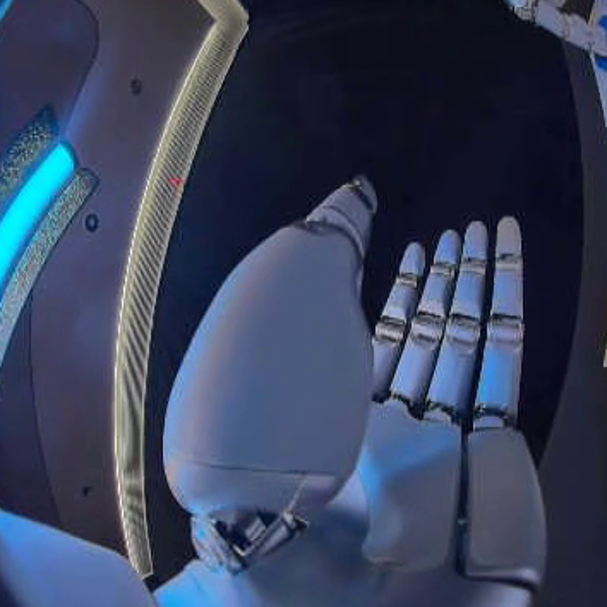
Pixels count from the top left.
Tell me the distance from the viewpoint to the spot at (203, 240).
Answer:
951 mm
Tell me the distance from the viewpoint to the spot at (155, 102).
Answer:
977 mm
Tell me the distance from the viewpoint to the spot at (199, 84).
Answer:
1063 mm
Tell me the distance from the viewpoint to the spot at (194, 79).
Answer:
1045 mm
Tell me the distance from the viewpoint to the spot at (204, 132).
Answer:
1105 mm
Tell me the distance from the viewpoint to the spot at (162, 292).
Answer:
1114 mm
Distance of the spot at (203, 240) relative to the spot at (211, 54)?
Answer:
1009 mm
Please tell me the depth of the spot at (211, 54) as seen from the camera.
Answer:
1054 mm
